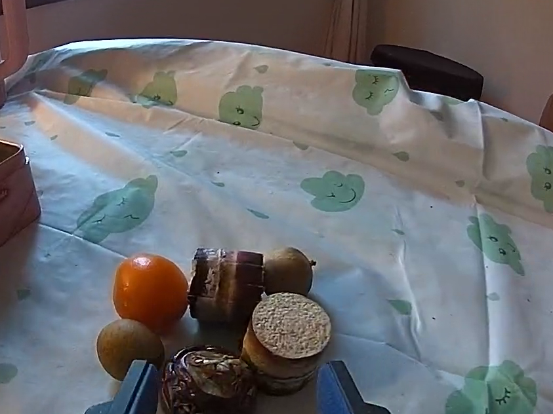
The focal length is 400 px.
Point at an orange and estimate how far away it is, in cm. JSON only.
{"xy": [151, 288], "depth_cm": 16.6}
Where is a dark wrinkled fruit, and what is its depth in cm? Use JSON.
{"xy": [206, 386], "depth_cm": 13.7}
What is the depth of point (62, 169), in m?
0.288
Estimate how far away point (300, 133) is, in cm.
33.2
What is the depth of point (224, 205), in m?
0.250
